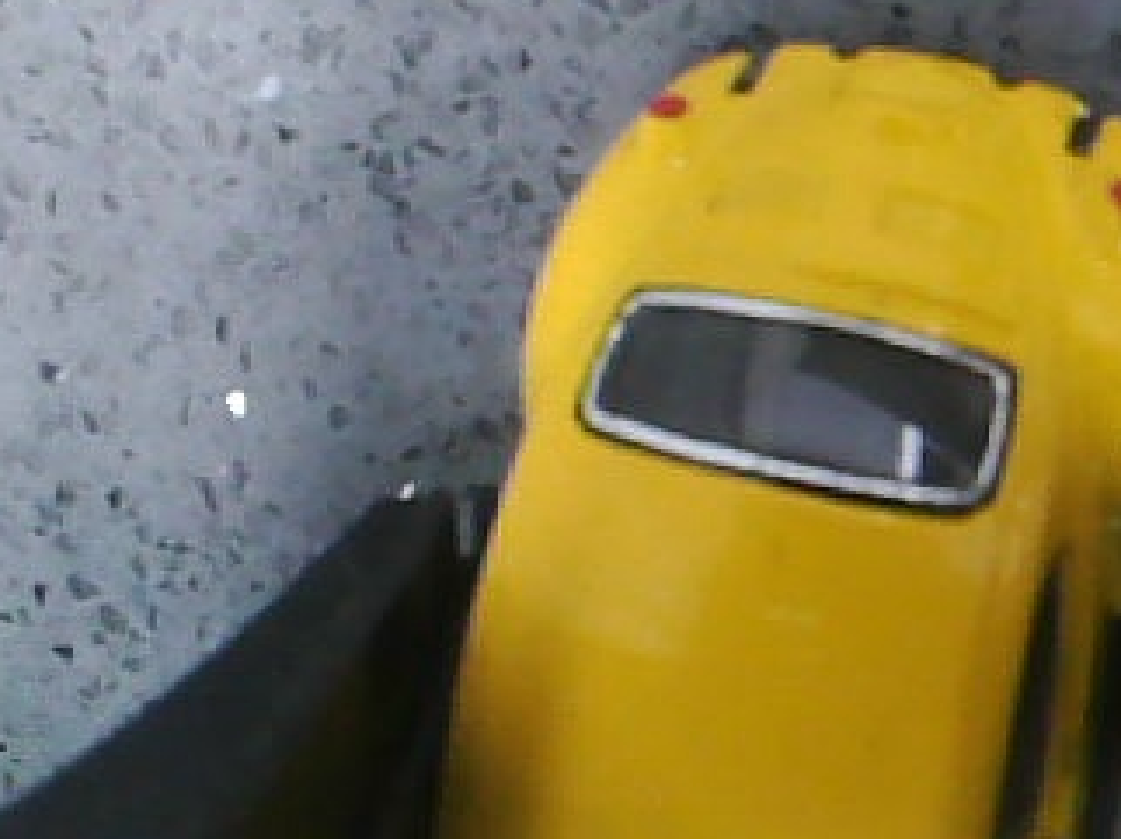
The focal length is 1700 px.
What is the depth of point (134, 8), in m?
0.152
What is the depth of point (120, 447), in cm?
15.7
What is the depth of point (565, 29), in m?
0.140
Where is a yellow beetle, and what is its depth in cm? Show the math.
Position in the image: (865, 301)
Edges: (490, 555), (1101, 656)
Span in the image = √((1101 - 490)² + (656 - 555)²) = 619 px
Real span ≈ 4.0 cm
Distance = focal length · real span / span in the image = 1700 · 4.0 / 619 = 11.0 cm
